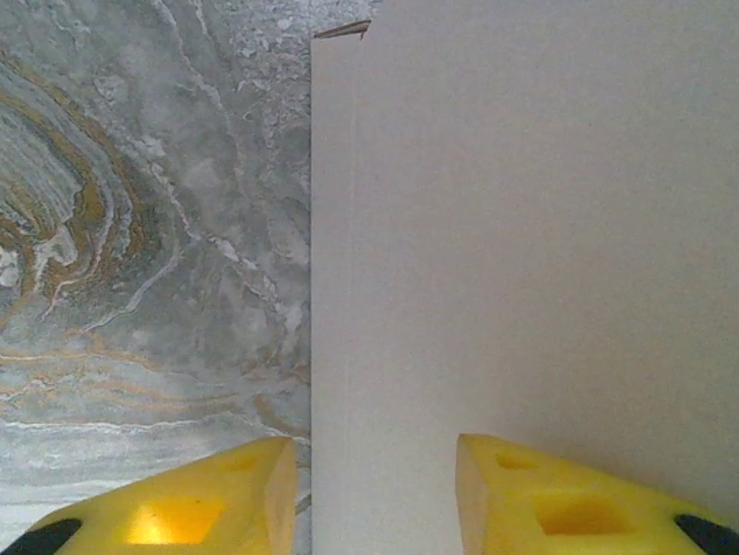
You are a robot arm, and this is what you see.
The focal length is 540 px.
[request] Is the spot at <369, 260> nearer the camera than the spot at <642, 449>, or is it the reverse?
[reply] the spot at <642, 449>
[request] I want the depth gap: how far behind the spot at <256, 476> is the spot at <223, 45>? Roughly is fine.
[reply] around 6 cm
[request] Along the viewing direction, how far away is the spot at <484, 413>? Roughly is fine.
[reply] around 10 cm
